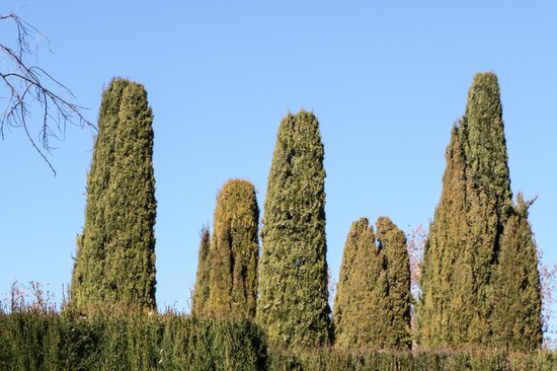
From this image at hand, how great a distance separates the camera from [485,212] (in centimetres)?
1653

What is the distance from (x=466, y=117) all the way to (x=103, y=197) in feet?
22.9

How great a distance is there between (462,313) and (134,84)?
23.9ft

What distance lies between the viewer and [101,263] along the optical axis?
15.7m

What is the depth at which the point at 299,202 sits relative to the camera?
16520 millimetres

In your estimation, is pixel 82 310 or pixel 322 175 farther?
pixel 322 175

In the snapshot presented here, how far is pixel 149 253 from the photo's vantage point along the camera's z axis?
1552cm

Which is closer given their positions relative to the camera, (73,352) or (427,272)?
(73,352)

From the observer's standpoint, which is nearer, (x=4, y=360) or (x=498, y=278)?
(x=4, y=360)

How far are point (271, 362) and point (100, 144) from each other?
670 cm

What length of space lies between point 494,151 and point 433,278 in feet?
8.81

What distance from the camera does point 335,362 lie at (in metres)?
11.6

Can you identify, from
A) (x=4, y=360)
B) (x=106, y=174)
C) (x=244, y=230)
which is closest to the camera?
(x=4, y=360)

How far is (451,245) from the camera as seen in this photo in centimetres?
1686

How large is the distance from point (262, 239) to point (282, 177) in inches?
48.7

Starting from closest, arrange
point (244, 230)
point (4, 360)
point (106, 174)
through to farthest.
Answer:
1. point (4, 360)
2. point (106, 174)
3. point (244, 230)

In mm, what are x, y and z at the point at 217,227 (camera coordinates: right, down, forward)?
(-1319, 904, 19205)

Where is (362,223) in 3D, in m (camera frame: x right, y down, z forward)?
(1.80, 0.82, 19.13)

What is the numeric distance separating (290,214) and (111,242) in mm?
3313

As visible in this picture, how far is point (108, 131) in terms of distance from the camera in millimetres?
16151

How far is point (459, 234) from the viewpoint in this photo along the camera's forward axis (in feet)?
54.8

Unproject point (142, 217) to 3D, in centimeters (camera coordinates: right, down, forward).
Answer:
(-237, 55, 1554)

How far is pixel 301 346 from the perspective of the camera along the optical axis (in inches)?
496
